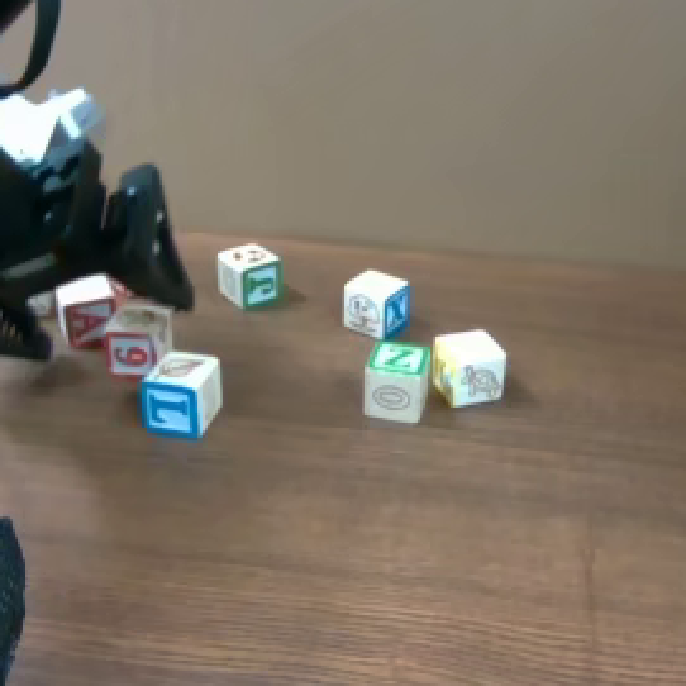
### The baseball cube at x=180, y=393 is how far from the camera?
Roughly 40.4 cm from the viewpoint.

### The baseball cube at x=180, y=393 width?
About 3.9 cm across.

### Measure the width of the blue-lettered cube at x=246, y=264 from the image.
Just about 4.1 cm.

### Which is farther from the spot the photo was taken from, the blue-lettered cube at x=246, y=264 or the green-lettered cube at x=398, y=363?
Farther: the blue-lettered cube

### Width across the green-lettered cube at x=398, y=363, please.
Probably around 3.5 cm.

